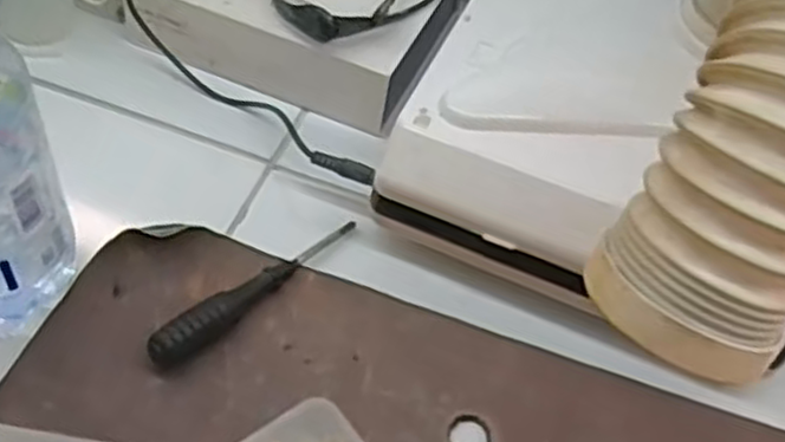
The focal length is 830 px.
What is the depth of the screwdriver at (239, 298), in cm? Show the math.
Edge pixels: (148, 356), (355, 225)
True size across the view ≈ 11.1 cm
Size in pixels = √((355 - 148)² + (356 - 225)²) = 245 px
Distance from the camera = focal length × true size / size in pixels = 830 × 11.1 / 245 = 37.6 cm
